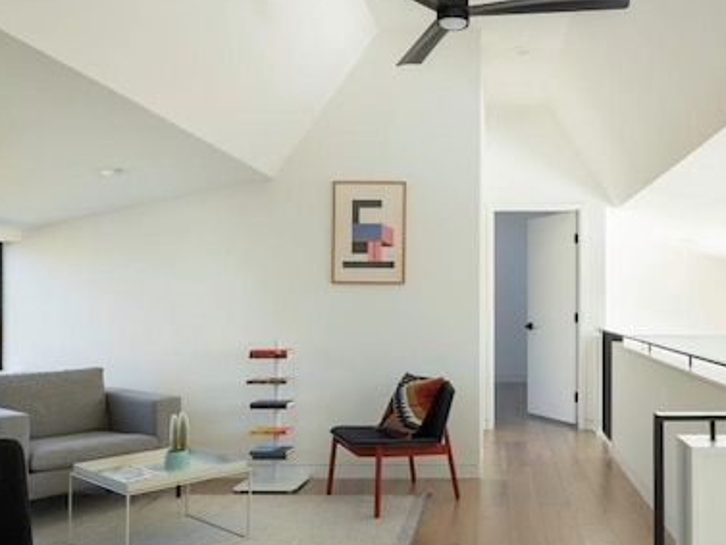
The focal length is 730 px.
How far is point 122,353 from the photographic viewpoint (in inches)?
209

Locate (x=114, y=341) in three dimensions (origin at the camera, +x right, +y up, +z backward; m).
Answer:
(-1.74, -0.49, -5.31)

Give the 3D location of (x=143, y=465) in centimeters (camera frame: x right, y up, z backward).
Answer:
(-111, -99, -383)

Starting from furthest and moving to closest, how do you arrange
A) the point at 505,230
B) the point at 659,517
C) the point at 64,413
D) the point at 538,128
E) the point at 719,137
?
1. the point at 505,230
2. the point at 538,128
3. the point at 64,413
4. the point at 719,137
5. the point at 659,517

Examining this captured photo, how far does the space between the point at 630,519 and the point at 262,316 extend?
8.94ft

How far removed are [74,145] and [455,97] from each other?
98.9 inches

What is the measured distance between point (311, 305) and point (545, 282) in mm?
3020

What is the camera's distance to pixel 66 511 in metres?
4.39

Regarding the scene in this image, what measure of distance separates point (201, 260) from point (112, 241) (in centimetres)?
64

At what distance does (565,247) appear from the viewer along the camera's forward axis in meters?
6.95

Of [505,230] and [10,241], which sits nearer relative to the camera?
[10,241]

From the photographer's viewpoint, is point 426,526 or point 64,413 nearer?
point 426,526

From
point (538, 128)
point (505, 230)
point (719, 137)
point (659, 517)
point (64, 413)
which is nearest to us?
point (659, 517)

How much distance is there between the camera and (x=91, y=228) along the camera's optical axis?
17.5 feet

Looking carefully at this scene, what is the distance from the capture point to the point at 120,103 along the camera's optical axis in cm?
333

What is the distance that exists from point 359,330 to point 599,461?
2103mm

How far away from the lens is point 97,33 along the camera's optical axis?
9.48 ft

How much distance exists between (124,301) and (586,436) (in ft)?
13.2

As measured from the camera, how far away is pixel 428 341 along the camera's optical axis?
16.5 feet

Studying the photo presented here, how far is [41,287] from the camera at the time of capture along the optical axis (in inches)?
211

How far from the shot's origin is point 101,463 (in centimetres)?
391

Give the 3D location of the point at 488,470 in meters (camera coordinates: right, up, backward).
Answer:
(0.90, -1.42, -5.18)
